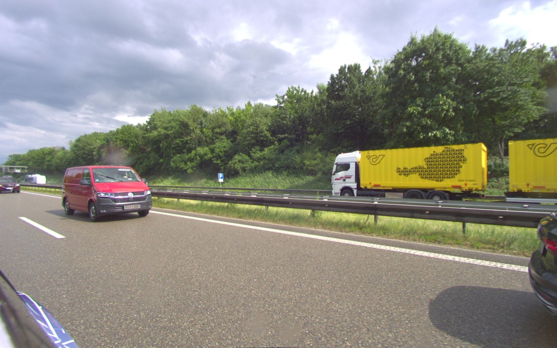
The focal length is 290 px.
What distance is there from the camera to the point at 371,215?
25.2 feet

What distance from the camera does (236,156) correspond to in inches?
2099

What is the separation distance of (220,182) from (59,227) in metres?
36.1

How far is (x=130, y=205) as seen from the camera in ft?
36.5

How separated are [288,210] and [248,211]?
163 centimetres

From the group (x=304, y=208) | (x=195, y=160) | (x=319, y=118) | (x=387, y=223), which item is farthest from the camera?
(x=195, y=160)

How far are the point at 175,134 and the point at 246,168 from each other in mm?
23203

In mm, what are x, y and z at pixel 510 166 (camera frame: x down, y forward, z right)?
(-326, 15910, 12981)

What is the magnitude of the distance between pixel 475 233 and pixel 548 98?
36.0 meters

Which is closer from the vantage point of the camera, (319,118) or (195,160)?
(319,118)

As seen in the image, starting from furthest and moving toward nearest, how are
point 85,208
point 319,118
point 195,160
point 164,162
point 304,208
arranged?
point 164,162, point 195,160, point 319,118, point 85,208, point 304,208

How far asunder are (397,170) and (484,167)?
485cm

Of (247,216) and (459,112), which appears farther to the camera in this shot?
(459,112)

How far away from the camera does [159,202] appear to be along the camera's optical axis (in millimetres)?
14473

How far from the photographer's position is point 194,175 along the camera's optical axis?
2391 inches

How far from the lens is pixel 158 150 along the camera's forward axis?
73.2m

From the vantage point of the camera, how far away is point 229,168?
2025 inches

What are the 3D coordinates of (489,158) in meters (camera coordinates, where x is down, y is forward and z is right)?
(-0.82, 16.46, 12.26)

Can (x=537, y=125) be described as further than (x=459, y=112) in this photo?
Yes

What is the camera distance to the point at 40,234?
773 centimetres

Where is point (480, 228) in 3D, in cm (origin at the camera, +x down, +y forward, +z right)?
(123, 657, 469)

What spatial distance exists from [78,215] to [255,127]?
4451cm

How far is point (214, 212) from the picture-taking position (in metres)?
11.1
